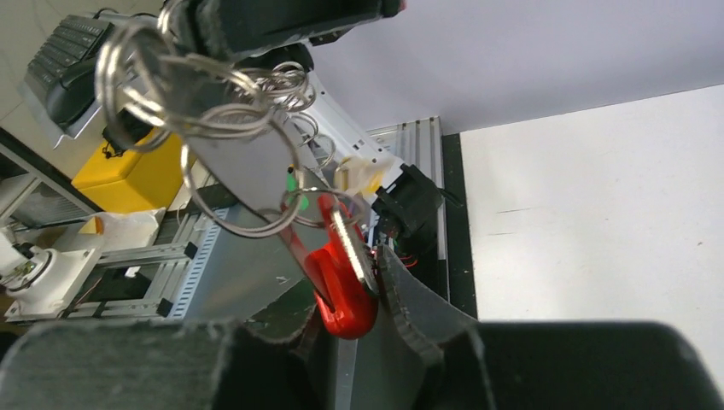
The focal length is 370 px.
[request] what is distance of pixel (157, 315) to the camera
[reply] 657 mm
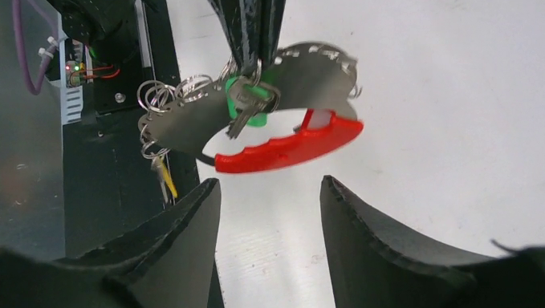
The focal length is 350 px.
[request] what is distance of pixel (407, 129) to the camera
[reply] 478 mm
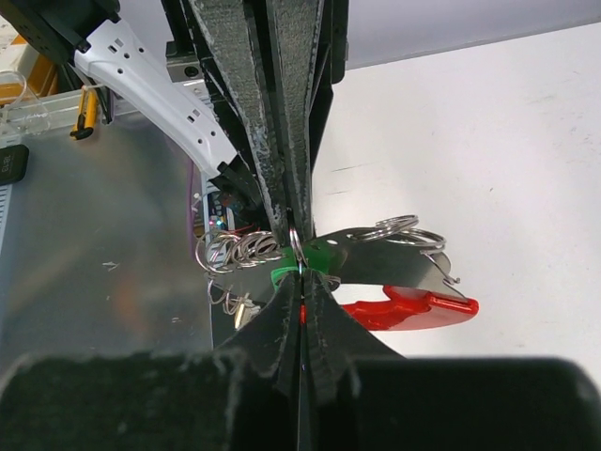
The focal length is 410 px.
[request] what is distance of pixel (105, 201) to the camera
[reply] 666 mm
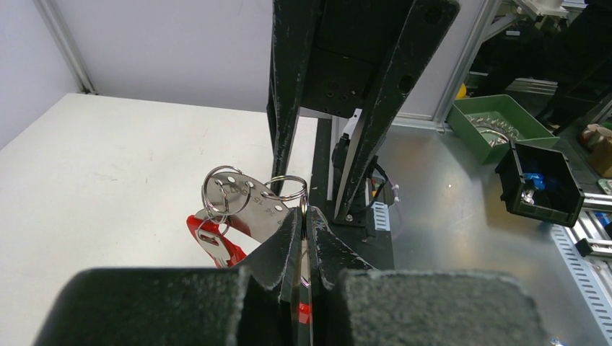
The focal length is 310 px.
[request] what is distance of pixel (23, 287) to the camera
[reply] 487 mm
